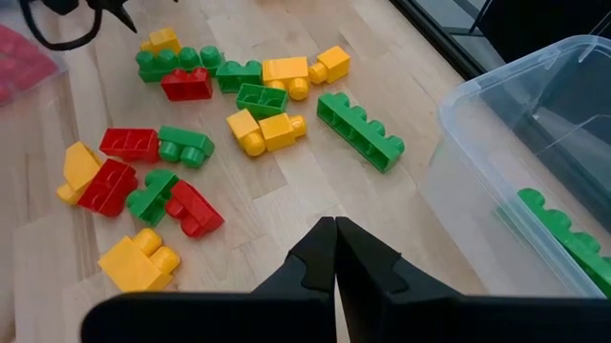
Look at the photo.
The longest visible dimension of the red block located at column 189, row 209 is 6.7 centimetres.
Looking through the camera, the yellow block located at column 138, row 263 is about 32.0 centimetres away.
